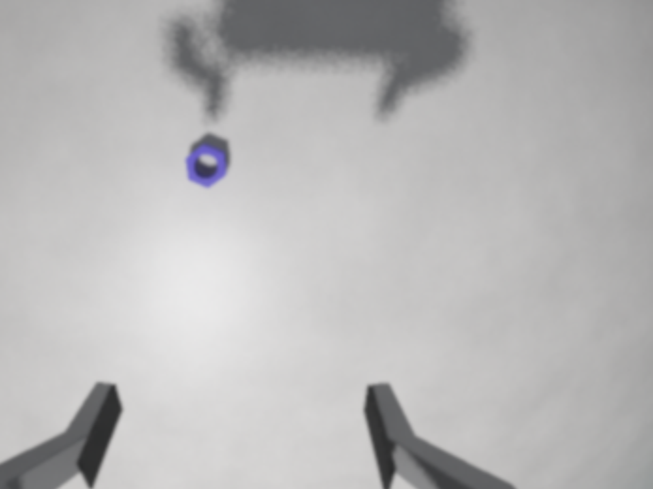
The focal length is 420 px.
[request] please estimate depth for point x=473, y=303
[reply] 26.4 cm
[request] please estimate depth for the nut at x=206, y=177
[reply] 20.4 cm
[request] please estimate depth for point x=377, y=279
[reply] 24.6 cm
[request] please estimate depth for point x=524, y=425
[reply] 32.2 cm
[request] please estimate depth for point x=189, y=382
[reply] 25.2 cm
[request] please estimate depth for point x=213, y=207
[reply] 21.6 cm
